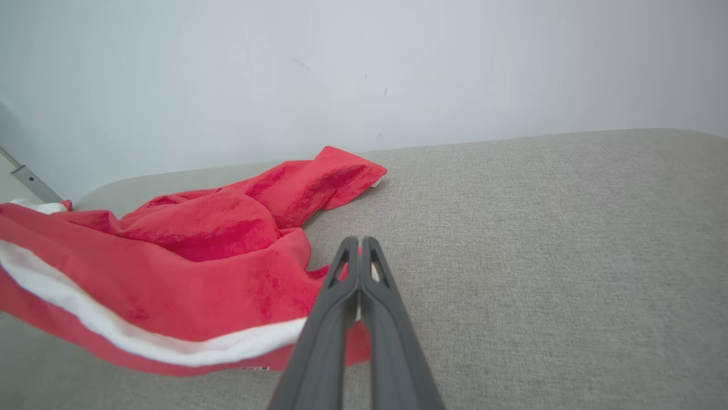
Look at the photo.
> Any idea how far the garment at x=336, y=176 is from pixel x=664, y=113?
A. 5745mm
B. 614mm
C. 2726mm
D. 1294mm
B
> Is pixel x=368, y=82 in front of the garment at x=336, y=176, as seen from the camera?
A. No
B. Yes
A
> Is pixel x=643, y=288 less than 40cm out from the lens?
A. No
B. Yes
B
